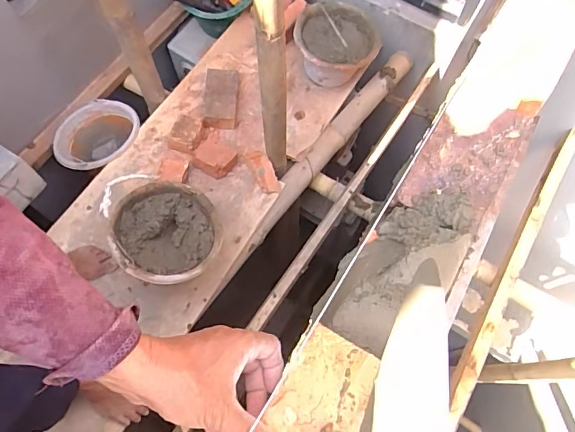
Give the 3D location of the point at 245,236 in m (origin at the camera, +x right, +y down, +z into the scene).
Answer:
(-0.113, 0.055, 1.230)

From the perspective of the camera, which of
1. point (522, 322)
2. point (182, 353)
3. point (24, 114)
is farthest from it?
point (522, 322)

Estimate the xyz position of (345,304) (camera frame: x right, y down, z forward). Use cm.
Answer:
(5.6, 8.5, 43.6)

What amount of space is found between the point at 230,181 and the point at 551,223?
132.3 cm

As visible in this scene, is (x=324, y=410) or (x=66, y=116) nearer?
(x=324, y=410)

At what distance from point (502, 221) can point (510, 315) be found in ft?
3.54

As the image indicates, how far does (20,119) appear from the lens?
124.3 centimetres

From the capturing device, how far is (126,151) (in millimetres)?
1320

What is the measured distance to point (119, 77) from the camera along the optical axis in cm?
147.3

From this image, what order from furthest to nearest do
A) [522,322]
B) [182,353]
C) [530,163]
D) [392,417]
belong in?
[522,322] > [530,163] > [182,353] > [392,417]

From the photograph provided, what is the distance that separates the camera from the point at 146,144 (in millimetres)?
1329

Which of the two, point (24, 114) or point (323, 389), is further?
point (24, 114)

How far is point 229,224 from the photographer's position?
49.71 inches

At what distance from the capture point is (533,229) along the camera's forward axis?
4.305 ft

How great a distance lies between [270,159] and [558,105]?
90.7 cm

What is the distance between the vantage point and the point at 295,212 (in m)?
2.10

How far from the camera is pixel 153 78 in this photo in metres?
1.29

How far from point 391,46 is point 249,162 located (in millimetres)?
732

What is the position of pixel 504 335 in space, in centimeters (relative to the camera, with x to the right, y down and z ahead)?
(117.1, 64.2, 245.3)

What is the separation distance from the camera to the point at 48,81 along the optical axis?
1.24m

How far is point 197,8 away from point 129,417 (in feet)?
3.99

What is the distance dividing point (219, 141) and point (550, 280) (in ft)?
5.79
